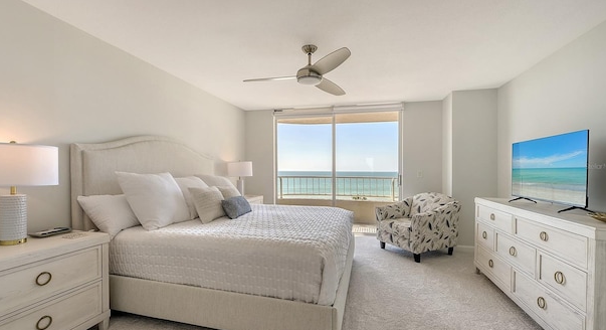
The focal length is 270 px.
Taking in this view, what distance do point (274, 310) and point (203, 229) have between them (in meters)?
0.85

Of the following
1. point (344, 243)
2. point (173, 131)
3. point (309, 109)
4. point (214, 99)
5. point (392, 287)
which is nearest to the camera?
point (344, 243)

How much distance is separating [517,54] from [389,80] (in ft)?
4.24

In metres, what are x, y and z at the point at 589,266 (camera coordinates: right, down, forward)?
(1.67, 0.59, 1.62)

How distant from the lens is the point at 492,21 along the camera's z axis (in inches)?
82.5

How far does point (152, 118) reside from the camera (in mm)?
3028

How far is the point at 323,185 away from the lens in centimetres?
602

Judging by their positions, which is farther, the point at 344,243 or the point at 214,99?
the point at 214,99

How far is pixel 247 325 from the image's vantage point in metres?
1.79

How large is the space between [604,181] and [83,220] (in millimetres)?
4160

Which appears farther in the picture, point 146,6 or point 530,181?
point 530,181

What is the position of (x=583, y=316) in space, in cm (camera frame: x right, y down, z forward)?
(167, 90, 165)

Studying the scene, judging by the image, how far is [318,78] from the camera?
7.75 ft

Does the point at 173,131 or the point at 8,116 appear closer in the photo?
the point at 8,116

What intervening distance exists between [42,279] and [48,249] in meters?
0.18

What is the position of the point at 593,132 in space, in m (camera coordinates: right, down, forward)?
(2.35, -0.26, 2.25)

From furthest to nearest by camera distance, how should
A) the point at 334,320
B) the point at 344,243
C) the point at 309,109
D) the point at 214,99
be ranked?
1. the point at 309,109
2. the point at 214,99
3. the point at 344,243
4. the point at 334,320

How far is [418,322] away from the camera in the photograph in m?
2.14

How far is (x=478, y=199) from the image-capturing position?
122 inches

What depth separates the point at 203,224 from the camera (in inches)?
93.6

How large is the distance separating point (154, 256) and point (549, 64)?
4015 millimetres

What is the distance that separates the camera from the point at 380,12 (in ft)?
6.47

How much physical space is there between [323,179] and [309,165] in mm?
576
